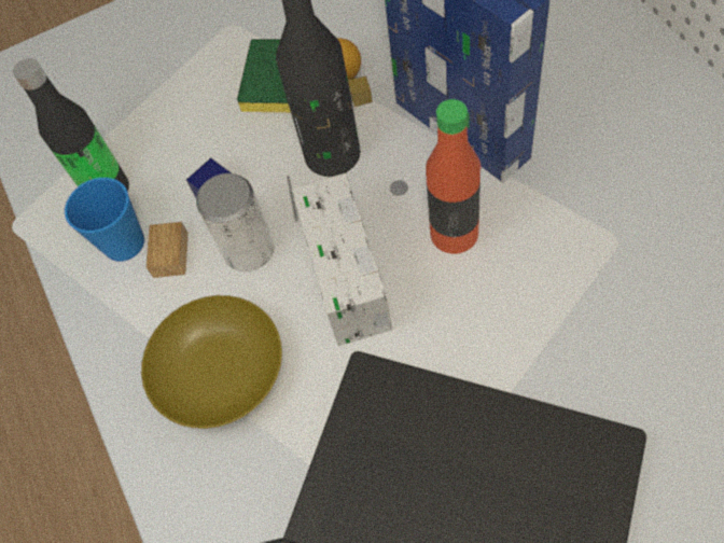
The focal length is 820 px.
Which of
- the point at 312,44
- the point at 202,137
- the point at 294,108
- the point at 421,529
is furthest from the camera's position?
the point at 202,137

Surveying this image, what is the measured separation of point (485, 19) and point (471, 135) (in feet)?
0.67

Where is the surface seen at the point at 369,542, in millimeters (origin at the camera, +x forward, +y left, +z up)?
(825, -7, -274)

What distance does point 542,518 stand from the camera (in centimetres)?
81.7

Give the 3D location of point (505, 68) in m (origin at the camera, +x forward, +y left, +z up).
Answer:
(0.853, -0.151, 0.213)

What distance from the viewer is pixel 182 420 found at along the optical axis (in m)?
0.90

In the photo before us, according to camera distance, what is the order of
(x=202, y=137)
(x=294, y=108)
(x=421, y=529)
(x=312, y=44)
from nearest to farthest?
(x=421, y=529) < (x=312, y=44) < (x=294, y=108) < (x=202, y=137)

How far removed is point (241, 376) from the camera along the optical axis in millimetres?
937

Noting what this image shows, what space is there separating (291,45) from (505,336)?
401mm

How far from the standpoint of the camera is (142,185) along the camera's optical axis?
1.09 meters

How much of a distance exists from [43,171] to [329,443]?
565 mm

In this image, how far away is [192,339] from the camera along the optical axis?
37.95 inches

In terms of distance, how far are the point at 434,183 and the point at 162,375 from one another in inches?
14.92

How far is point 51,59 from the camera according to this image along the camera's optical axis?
4.008 feet

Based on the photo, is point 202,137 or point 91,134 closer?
point 91,134

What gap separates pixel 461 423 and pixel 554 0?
0.65 meters

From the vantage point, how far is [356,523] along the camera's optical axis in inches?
32.89

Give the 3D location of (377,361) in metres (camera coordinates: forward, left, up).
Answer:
(0.919, -0.018, -0.101)

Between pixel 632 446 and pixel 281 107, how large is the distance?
24.55 inches

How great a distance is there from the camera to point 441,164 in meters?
0.85

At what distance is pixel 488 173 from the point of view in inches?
40.87

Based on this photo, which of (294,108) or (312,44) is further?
(294,108)
